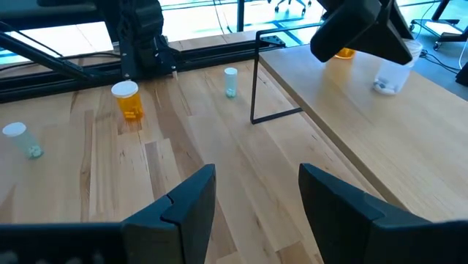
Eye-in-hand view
Prompt: With the small bottle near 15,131 as the reference, is the white cap near 124,89 to its left or right in the image?
Response: Right

Prompt: do the fingertips undershoot the white cap near 124,89 when the gripper goes 800 mm forward?
Response: No

Prompt: Picture-wise, does getting the small bottle to the white cap near 124,89 require moving it down or up?
Response: Up

